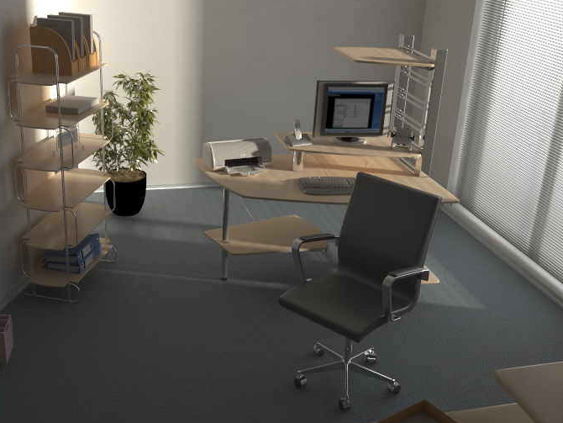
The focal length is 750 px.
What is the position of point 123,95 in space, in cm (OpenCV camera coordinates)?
(-128, -94, 603)

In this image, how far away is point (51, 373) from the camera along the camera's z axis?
3908 millimetres

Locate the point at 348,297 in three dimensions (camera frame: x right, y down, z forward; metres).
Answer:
(0.34, 0.43, 3.77)

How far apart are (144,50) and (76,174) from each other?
1.53m

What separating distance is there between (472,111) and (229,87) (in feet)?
6.53

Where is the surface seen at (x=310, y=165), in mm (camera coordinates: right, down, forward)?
(193, -310, 4995)

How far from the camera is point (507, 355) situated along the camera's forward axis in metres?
4.36

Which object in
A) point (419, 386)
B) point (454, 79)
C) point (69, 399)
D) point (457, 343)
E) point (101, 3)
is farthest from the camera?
point (454, 79)

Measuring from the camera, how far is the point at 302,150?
4.79m

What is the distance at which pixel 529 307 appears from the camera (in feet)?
16.1

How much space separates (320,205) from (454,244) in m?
1.17

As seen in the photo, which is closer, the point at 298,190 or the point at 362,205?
the point at 362,205

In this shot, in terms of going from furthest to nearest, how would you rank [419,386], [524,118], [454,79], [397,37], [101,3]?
1. [397,37]
2. [454,79]
3. [101,3]
4. [524,118]
5. [419,386]

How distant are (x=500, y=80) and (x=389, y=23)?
4.20ft

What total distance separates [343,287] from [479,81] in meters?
2.70

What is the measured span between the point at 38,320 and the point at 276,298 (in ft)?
4.82

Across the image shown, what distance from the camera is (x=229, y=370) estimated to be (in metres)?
4.04

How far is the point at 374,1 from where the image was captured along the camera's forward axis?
6.31 m

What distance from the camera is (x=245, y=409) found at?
3.74 m

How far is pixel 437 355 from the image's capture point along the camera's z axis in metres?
4.31

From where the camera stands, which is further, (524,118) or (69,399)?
(524,118)

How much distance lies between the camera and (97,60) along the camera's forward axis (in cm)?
452

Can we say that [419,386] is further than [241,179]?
No
